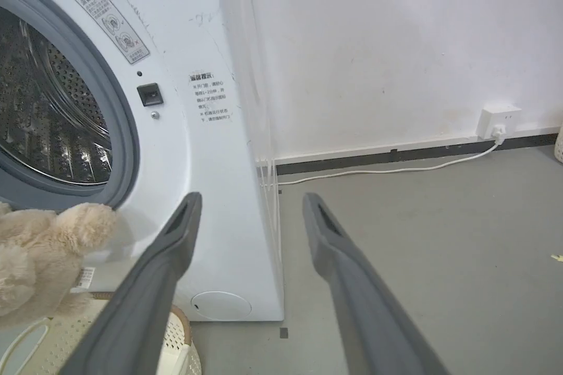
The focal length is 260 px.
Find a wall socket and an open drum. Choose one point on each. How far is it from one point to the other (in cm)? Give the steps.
Wall socket: pixel (499, 117), depth ≈ 71.8 cm
Open drum: pixel (28, 98), depth ≈ 47.2 cm
Gap across the image ≈ 116.1 cm
Depth gap = 71.8 − 47.2 = 24.6 cm
Distance = √(gap across the image² + depth gap²) = √(116.1² + 24.6²) = 118.7 cm
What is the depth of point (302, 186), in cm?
87.0
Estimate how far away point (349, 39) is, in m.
0.663
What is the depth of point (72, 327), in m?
0.486
